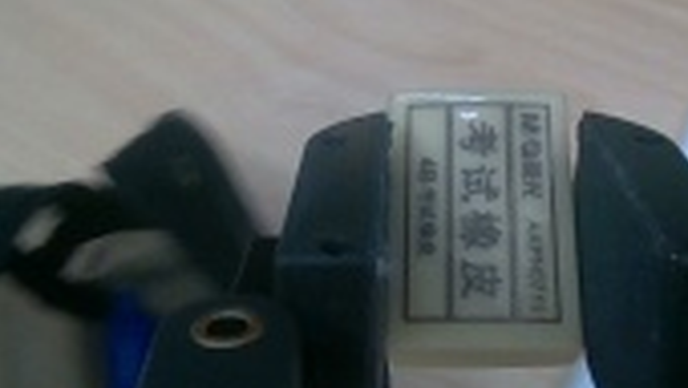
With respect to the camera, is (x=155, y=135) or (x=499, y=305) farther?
(x=155, y=135)

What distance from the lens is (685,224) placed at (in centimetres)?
7.7

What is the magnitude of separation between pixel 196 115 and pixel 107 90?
0.036 metres

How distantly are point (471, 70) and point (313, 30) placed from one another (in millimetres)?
58

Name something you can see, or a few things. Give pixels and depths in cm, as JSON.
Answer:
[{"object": "eraser", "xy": [479, 228], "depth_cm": 10.6}]

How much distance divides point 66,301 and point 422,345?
0.582 feet

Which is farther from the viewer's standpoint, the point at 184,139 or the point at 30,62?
the point at 30,62

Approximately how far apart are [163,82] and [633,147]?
0.232m

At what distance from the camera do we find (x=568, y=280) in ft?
0.331

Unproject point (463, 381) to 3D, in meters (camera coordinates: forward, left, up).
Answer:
(0.231, -0.032, -0.049)

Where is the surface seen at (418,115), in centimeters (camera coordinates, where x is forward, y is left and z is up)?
(11.8, -1.0, 1.1)

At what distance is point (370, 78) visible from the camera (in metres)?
0.288

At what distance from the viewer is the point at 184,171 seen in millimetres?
206

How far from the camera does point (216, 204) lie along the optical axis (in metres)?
0.200

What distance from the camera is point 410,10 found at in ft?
0.988

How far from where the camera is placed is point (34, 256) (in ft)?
0.783

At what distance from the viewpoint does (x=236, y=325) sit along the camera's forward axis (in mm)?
75

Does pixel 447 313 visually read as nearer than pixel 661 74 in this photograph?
Yes
